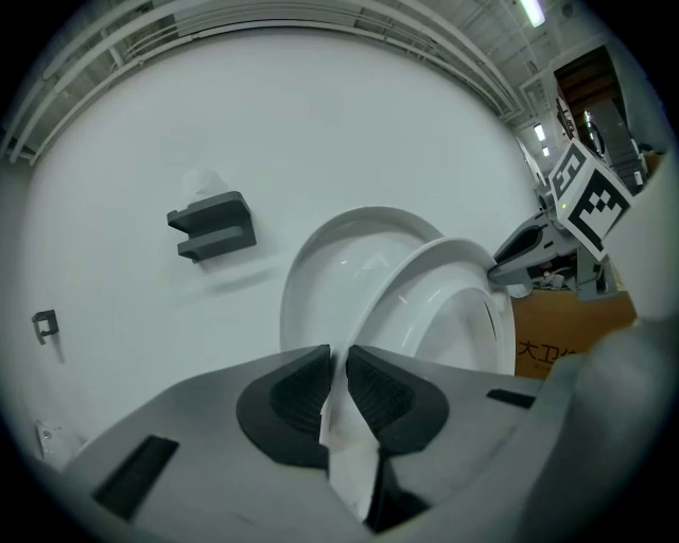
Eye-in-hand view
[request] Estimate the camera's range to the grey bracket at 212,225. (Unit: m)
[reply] 0.300 m or so.
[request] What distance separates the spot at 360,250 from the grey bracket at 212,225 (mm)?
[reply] I'd say 331 mm.
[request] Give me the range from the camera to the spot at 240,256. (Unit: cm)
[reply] Roughly 34.0 cm.
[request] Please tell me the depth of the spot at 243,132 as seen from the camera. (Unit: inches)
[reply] Looks like 13.4 in.
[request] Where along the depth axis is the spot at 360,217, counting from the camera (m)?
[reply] Estimated at 0.236 m.
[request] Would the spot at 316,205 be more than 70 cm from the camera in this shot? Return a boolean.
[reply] False
